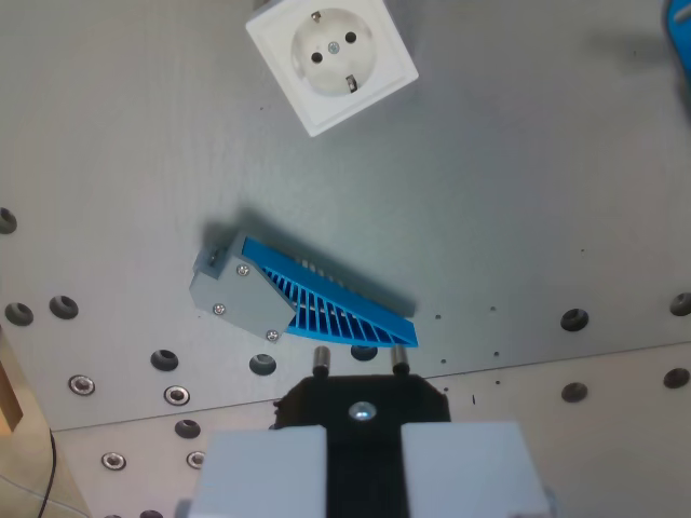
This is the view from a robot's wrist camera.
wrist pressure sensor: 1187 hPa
Q1. How far away does the black plug at (363, 408) sit from the point where this was shot? Use inches.
A1. 4.6

Q2. From where this photo was taken, how far away is the white socket at (332, 57)? Use inches.
A2. 12.7

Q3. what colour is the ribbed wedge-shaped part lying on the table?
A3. it's bright blue.

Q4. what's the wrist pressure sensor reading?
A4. it's reading 1187 hPa.

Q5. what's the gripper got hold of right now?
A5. a black plug with two metal pins

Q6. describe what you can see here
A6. a robot gripper is over a grey metal table with rows of round holes in it. a white power socket sits near the top, and a blue ribbed wedge with a grey screwed-on base lies in the middle. another bit of something blue pokes in at the top right.

